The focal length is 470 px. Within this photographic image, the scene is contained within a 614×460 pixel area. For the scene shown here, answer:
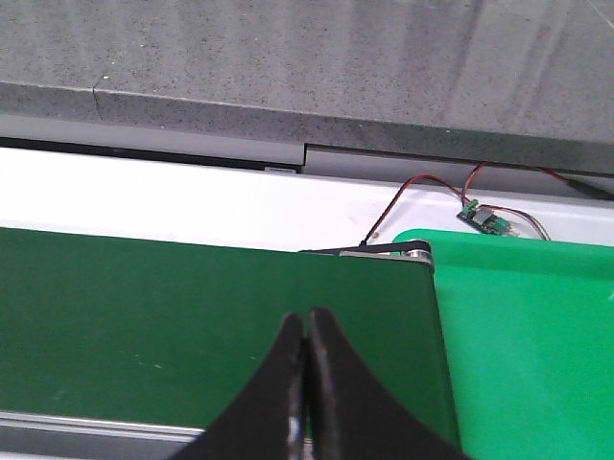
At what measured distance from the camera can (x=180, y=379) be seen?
30.4 cm

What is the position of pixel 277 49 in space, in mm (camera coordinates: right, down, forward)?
(-33, -214, 597)

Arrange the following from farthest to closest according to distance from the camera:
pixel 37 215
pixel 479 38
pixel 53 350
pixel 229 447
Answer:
pixel 479 38 > pixel 37 215 > pixel 53 350 > pixel 229 447

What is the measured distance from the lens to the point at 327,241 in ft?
1.622

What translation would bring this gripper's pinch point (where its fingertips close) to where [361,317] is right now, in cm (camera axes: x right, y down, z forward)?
(3.9, 4.1, 23.1)

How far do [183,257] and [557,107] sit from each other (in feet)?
1.461

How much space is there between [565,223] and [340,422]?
1.806 feet

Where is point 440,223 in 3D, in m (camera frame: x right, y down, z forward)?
(0.152, 0.005, 0.525)

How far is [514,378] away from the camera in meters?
0.390

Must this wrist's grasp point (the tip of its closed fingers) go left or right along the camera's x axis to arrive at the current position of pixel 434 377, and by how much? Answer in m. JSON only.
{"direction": "right", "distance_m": 0.084}

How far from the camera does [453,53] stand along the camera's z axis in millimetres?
627

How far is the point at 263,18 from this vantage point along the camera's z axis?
2.166 ft

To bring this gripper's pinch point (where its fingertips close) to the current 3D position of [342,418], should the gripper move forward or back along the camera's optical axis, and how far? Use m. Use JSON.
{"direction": "back", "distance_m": 0.048}

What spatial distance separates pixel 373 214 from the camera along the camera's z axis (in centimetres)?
52.9

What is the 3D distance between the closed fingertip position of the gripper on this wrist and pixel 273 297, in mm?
241

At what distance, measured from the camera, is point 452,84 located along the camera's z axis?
56.2cm

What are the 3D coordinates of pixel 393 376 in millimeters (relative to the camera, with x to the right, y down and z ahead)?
(60, 105, 317)

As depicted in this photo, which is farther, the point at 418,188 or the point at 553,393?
the point at 418,188

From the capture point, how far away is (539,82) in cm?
58.3

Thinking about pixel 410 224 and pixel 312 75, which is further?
pixel 312 75

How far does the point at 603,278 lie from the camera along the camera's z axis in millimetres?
473

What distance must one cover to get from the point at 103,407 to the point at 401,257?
9.52 inches

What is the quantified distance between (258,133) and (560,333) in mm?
353

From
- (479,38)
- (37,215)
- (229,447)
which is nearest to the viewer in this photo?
(229,447)

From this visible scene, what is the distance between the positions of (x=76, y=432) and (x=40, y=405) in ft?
0.089

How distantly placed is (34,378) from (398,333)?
0.791ft
